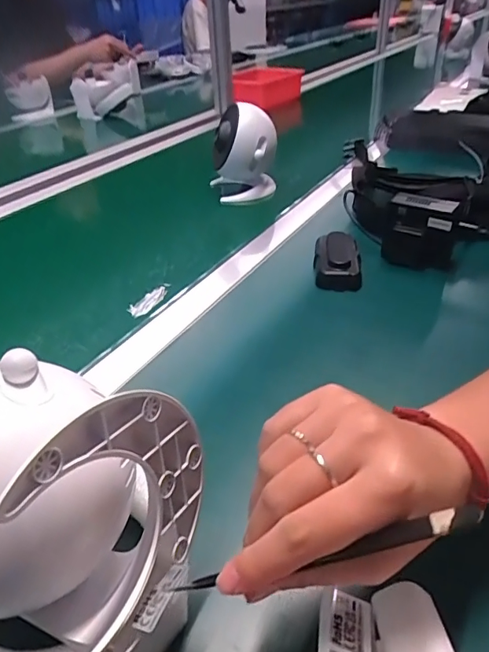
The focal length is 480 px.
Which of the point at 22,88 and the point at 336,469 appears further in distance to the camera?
the point at 22,88

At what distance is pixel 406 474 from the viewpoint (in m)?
0.185

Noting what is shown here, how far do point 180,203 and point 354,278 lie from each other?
37.0 centimetres

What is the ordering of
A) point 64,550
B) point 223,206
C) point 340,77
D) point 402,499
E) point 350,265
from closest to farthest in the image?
1. point 402,499
2. point 64,550
3. point 350,265
4. point 223,206
5. point 340,77

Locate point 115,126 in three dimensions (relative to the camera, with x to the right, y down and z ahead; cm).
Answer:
(-36.1, -55.9, 135.1)

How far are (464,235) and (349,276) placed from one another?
13.9cm

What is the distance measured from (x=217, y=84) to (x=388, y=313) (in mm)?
975

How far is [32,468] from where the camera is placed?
163 mm

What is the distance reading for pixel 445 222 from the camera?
523mm

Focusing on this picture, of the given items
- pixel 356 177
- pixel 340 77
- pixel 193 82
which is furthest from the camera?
pixel 340 77

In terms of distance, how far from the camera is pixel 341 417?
0.210 m

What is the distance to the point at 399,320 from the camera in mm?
539

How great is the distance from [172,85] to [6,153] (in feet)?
2.108

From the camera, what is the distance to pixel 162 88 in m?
1.679

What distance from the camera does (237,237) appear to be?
2.593 feet

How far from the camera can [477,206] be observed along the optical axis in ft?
1.904

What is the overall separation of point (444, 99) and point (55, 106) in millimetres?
1114

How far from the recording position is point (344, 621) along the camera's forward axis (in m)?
0.227

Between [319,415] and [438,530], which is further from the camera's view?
[319,415]

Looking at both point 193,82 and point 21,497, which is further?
point 193,82

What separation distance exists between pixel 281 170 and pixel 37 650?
72.3 cm

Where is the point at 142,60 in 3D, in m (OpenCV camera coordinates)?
(-0.348, -0.910, 1.646)

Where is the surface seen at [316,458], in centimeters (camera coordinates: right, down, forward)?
(3.0, 5.5, 19.9)
